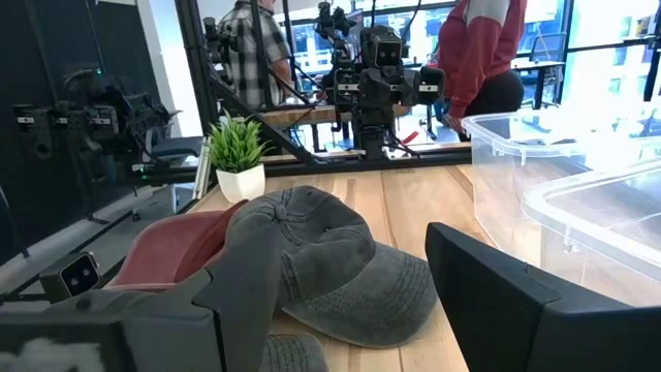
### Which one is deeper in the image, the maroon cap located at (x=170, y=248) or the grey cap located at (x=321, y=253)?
maroon cap

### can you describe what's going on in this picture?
a few caps are sitting on a light wooden table, along with a potted plant and some clear plastic bins. the dark fingers of a gripper reach in from the bottom. behind the table there's robot equipment on a black frame, and two people are standing near bright windows.

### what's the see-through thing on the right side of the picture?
clear plastic bins

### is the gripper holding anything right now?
doesn't look like it, the jaws are open

